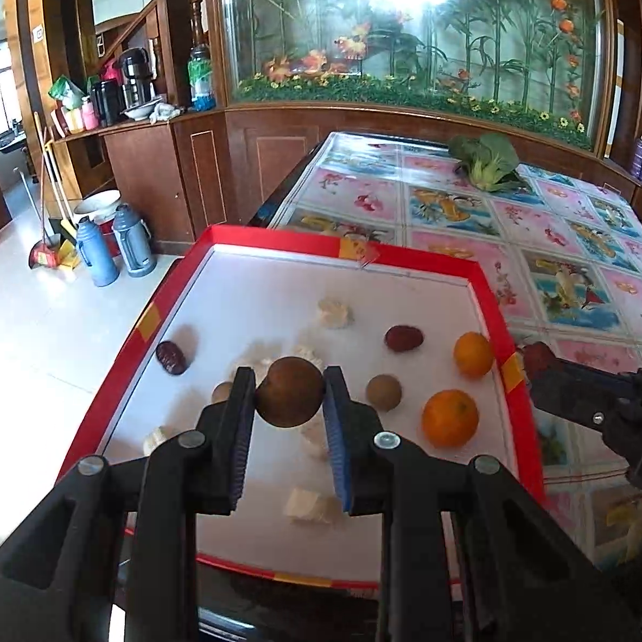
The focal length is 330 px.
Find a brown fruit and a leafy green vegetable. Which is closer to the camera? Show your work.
Brown fruit: at (291, 391), depth ≈ 10.7 cm
Leafy green vegetable: at (490, 160), depth ≈ 43.4 cm
Comparison: 10.7 < 43.4
Answer: brown fruit
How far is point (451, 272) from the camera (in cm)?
28.2
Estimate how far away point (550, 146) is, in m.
0.979
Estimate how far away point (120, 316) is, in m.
1.359
